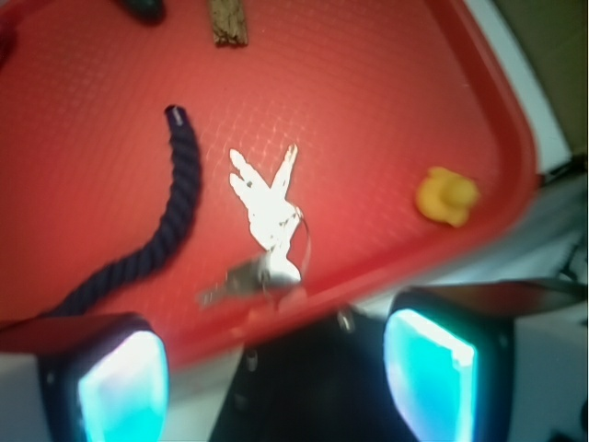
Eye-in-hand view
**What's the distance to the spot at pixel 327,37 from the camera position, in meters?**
0.196 m

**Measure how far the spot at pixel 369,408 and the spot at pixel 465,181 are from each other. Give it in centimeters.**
13.7 cm

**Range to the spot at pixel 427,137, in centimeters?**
19.2 cm

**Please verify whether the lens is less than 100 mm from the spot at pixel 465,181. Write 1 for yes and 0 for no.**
0

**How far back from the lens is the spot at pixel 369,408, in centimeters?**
16.2 cm

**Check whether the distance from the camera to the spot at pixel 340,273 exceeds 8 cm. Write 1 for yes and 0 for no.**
1

